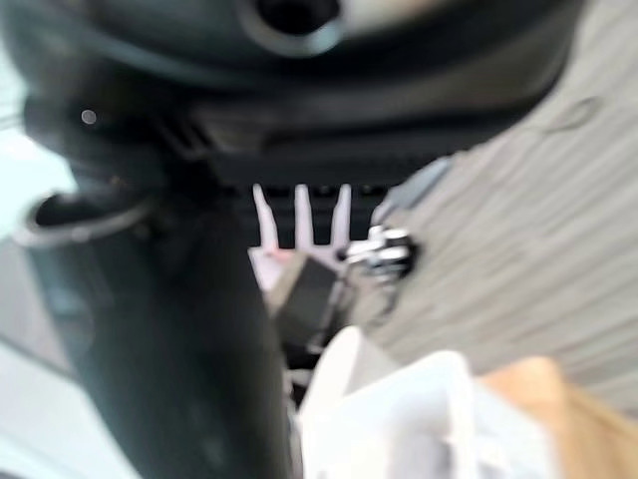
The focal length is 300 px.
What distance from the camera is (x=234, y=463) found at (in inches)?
2.76

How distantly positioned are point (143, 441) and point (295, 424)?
0.046 m

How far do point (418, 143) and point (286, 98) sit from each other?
0.030 meters

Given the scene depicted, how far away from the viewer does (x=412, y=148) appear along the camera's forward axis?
0.065 meters

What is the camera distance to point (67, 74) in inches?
1.80

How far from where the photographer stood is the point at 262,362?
0.227 ft

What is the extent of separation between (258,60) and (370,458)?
629mm

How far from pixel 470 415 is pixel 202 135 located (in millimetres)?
316

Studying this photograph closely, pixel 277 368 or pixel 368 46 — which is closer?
pixel 368 46

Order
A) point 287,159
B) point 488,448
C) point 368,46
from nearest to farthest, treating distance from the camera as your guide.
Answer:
point 368,46 → point 287,159 → point 488,448

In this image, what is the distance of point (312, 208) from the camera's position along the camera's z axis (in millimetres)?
119

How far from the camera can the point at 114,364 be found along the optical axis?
0.055 m

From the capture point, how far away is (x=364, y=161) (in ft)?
0.230

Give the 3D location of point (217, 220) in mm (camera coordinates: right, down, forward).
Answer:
(-21, -6, 63)

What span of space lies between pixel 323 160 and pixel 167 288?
4.1cm

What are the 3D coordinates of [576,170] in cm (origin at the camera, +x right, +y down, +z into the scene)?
(84.0, -26.0, 97.7)

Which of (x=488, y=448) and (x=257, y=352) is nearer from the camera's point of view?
(x=257, y=352)

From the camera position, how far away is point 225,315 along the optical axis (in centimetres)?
6.2

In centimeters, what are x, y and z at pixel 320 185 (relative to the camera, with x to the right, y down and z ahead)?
(0.1, -1.8, 8.2)

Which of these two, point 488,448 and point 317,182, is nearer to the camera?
point 317,182

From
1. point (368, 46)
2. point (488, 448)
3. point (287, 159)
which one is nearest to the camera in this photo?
point (368, 46)

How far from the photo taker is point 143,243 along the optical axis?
0.052m

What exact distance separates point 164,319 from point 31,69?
0.148ft
